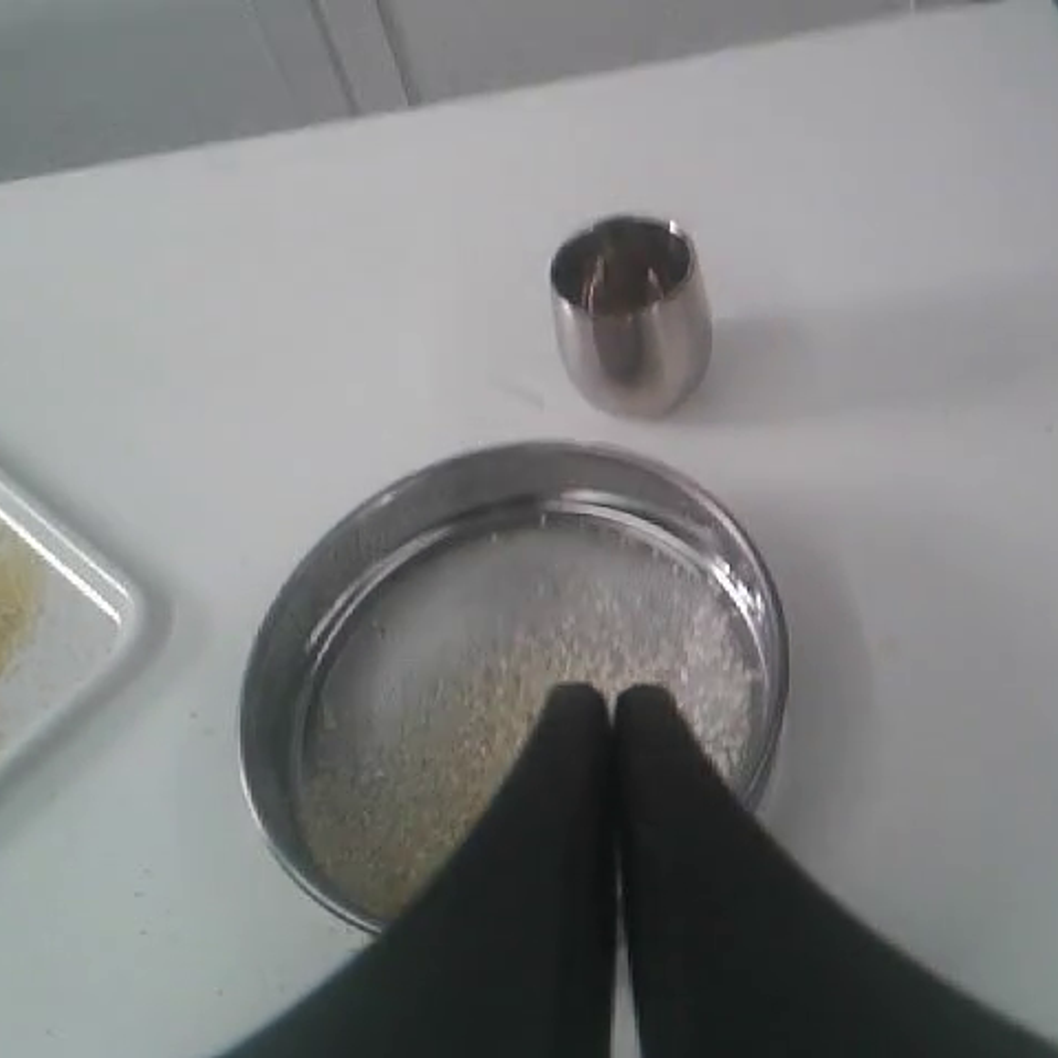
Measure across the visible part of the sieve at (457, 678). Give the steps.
Real size: about 21.0 cm
Opposite edges: (242, 751), (769, 574)
Size in pixels = sqrt((769 - 242)^2 + (751 - 574)^2) = 556 px
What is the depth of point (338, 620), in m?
0.472
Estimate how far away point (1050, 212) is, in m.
0.582
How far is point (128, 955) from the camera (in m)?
0.406
